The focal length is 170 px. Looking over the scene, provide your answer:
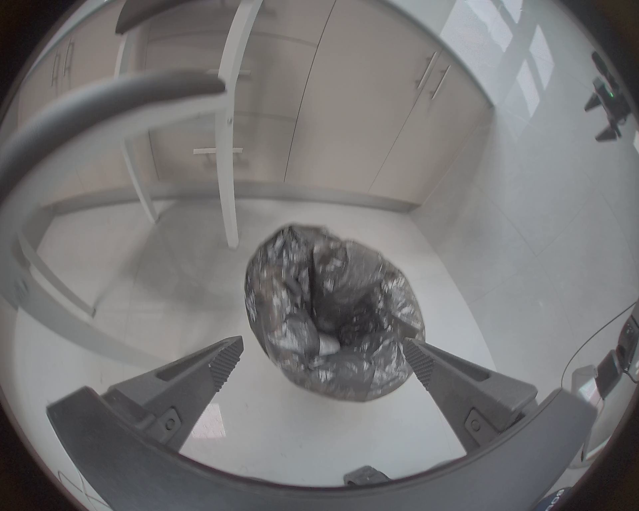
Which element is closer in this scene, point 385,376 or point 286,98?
point 385,376

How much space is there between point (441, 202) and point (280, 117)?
86.1cm

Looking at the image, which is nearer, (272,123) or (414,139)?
(272,123)

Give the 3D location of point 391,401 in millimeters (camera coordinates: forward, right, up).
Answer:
(359, 196, -395)

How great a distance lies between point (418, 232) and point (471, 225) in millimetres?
309

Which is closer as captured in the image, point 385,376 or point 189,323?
point 385,376

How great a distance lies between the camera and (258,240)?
1.816 feet

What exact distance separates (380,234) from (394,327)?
0.601 m

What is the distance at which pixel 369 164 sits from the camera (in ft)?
2.043

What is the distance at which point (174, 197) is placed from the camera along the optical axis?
0.550m

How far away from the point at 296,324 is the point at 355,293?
0.110m

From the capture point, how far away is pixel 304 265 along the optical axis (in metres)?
0.248

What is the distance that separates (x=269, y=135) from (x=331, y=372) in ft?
1.968

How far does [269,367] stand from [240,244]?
0.369 metres

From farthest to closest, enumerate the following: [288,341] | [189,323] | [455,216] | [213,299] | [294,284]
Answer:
[455,216] → [213,299] → [189,323] → [294,284] → [288,341]

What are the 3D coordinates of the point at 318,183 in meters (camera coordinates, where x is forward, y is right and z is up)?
(0.650, -0.007, 0.290)

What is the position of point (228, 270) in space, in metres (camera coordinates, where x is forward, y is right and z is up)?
(0.456, -0.260, -0.041)

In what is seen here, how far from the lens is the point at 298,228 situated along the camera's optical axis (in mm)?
263

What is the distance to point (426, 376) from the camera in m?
0.066

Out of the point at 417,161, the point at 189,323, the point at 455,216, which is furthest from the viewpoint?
the point at 455,216

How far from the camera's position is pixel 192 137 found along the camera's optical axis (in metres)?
0.376

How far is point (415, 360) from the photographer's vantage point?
0.079 meters

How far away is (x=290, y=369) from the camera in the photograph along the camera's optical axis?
0.530 ft
